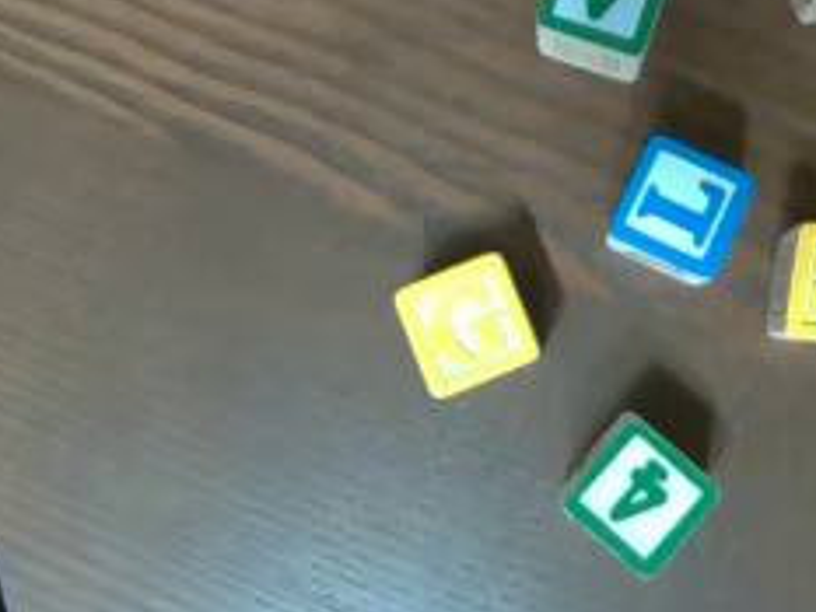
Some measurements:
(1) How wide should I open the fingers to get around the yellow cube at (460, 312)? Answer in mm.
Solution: roughly 29 millimetres
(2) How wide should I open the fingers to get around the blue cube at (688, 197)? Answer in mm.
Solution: roughly 31 millimetres
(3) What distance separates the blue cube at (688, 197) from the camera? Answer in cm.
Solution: roughly 29.7 centimetres
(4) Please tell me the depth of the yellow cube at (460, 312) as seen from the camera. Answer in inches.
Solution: roughly 11.6 inches
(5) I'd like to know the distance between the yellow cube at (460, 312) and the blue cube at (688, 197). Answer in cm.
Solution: roughly 6.6 centimetres
